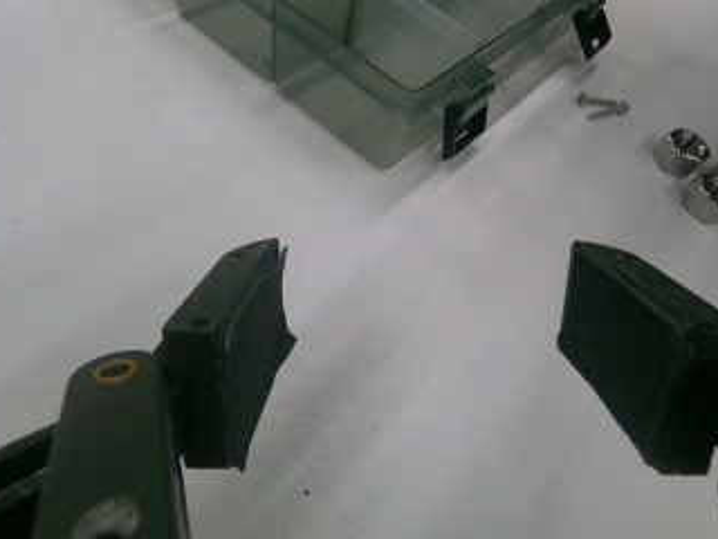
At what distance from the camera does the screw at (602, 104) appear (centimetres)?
24.7
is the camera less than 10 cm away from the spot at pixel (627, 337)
yep
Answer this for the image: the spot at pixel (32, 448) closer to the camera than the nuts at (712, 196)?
yep
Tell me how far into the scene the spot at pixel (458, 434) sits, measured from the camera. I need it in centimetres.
14.8
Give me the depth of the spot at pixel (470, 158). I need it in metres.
0.209
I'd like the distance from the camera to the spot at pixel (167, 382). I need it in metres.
0.071
